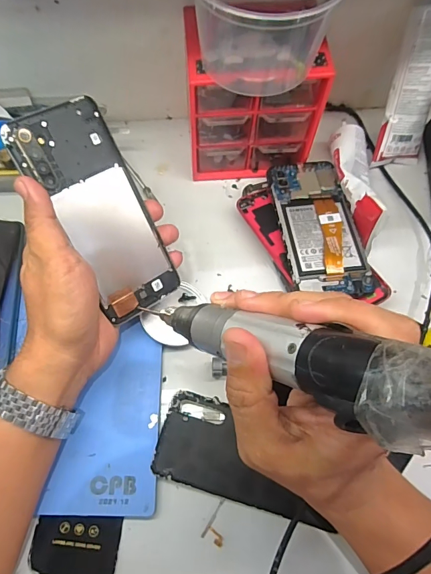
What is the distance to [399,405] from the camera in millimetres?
132

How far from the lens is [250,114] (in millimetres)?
380

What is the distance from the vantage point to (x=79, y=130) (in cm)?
28.5

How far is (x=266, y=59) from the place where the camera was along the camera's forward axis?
35.1 cm

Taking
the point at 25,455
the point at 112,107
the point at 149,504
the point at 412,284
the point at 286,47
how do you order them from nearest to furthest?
the point at 25,455 < the point at 149,504 < the point at 286,47 < the point at 412,284 < the point at 112,107

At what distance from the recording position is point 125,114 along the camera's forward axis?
474mm

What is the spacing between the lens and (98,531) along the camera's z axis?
0.284 metres

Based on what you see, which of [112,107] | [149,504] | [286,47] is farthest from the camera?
[112,107]

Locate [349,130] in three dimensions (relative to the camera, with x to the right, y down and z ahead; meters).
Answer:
(0.141, -0.164, 0.432)

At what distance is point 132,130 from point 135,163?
2.12 inches

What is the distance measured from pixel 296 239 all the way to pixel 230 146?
0.121 meters

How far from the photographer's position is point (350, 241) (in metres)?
0.381

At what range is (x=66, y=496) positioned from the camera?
29.0 cm

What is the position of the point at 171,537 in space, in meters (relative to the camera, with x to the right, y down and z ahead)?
(-0.034, 0.197, 0.286)

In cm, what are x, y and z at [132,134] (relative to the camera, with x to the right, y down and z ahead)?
(-9.9, -17.8, 46.8)

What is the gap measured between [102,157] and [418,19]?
326mm

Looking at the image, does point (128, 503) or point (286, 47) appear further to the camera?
point (286, 47)

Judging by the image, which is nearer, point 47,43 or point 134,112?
point 47,43

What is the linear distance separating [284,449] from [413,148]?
384mm

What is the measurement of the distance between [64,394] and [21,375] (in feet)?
0.107

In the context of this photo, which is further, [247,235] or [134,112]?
[134,112]

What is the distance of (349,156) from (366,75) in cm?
11.6

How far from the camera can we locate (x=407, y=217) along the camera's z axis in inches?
16.76
